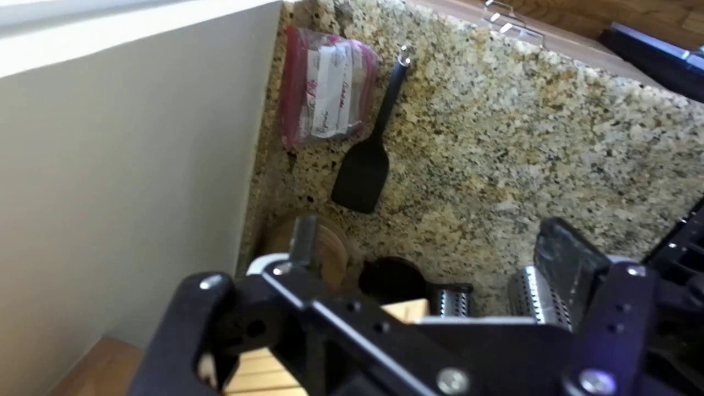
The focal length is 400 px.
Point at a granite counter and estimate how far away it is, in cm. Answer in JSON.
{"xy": [495, 138], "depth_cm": 74.0}
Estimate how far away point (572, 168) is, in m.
0.734
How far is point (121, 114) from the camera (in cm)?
35.9
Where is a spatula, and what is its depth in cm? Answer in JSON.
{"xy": [363, 170], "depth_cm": 83.2}
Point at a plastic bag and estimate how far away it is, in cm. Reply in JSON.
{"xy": [330, 84], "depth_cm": 68.4}
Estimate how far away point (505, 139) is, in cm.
73.7
